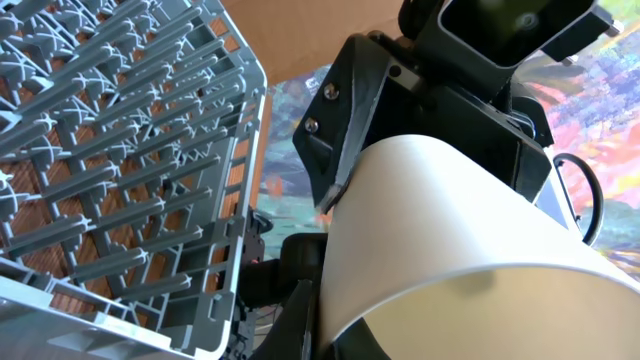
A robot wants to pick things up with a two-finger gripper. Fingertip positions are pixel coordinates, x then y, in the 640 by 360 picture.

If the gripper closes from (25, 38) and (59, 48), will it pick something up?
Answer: No

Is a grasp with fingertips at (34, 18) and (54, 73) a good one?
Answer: Yes

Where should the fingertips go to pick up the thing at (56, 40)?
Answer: [[40, 30], [47, 62]]

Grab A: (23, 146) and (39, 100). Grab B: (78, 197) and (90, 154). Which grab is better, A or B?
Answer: B

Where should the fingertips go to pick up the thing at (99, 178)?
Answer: [[76, 158], [96, 195]]

